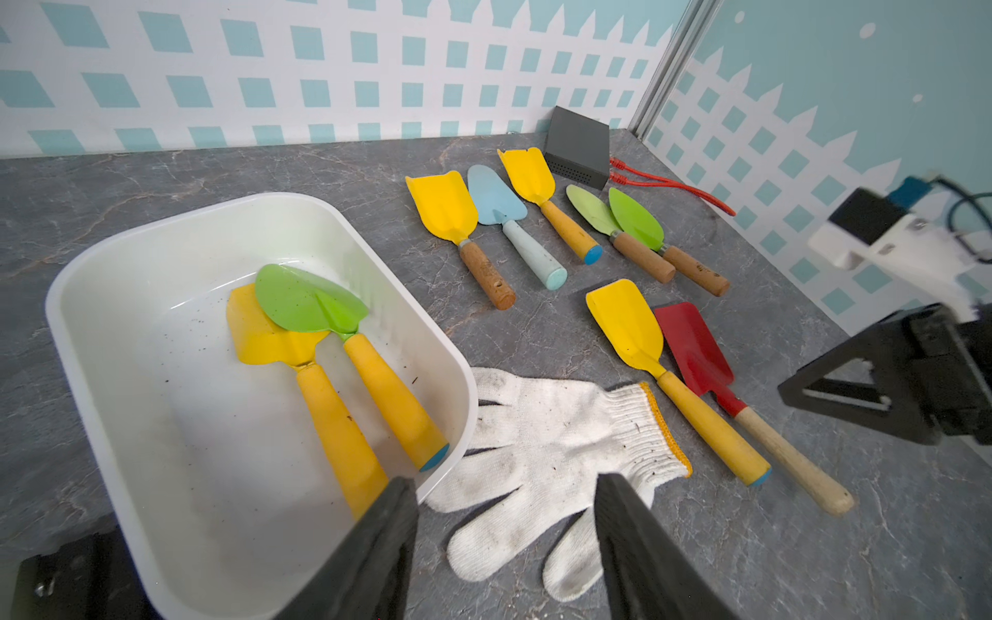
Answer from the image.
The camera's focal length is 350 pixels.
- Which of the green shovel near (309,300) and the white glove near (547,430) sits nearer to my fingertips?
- the white glove
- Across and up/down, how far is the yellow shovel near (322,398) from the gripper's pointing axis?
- left by 11.8 centimetres, down by 6.8 centimetres
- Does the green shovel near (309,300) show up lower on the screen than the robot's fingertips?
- no
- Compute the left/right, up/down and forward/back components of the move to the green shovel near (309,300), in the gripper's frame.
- left by 14.5 centimetres, down by 3.1 centimetres, forward by 17.2 centimetres
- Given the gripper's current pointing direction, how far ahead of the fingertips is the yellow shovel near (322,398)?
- 11.4 centimetres
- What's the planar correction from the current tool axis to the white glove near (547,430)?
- right by 3.8 centimetres, down by 12.4 centimetres
